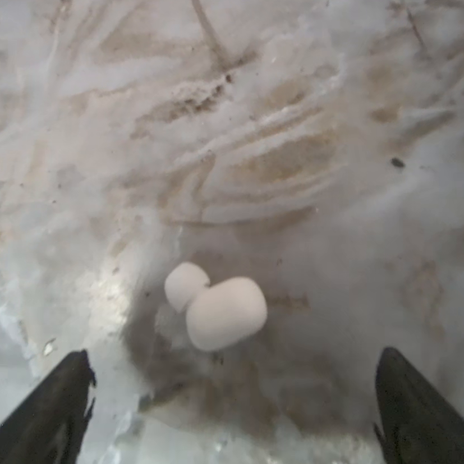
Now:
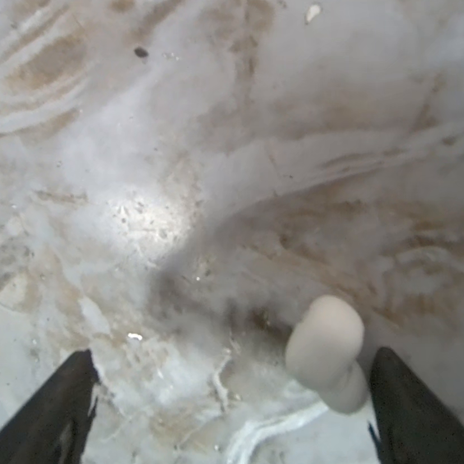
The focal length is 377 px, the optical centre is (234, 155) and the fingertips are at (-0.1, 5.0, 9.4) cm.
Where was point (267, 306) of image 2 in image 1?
out of view
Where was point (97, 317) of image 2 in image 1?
[294, 440]
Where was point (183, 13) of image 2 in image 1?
[448, 133]
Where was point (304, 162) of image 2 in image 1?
out of view
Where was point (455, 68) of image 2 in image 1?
out of view
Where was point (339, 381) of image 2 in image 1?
out of view
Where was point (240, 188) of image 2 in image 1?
out of view
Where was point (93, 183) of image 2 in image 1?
[318, 286]
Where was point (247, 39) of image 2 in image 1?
out of view
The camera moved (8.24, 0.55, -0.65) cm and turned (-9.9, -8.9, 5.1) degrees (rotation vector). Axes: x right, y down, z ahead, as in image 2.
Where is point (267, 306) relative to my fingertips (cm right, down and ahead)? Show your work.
Match in image 1: out of view, so can't triangulate
Depth by eye ≈ 10.2 cm
Right of the camera ≈ 0.9 cm
Down from the camera ≈ 3.8 cm
Offset = (right, down, depth) − fingertips = (0.9, 3.8, 10.2) − (-0.1, 5.0, 9.4) = (1.0, -1.2, 0.8) cm
Would closing now pinch that exact spot? maybe
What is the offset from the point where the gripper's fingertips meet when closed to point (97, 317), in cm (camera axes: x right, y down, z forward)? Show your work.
Match in image 1: (294, 440)
Lens distortion: small
Without the rotation = (294, 440) rotated by (9.9, 8.9, -5.1) degrees = (367, 349)
Parallax in x = 367 − 97 = 270 px
Pixels from centre = 367 − 234 = 133 px
Depth = (focal length × move right − pixels from centre × move ahead) ÷ parallax = (377 × 8.24 − 133 × (-0.65)) ÷ 270 = (3106.48 − (-86.45)) ÷ 270 = 3192.93 ÷ 270 = 11.8 cm
Right of the camera ≈ -4.3 cm
Down from the camera ≈ 4.8 cm
Offset = (right, down, depth) − fingertips = (-4.3, 4.8, 11.8) − (-0.1, 5.0, 9.4) = (-4.2, -0.2, 2.4) cm
Would closing now pinch that exact spot? no
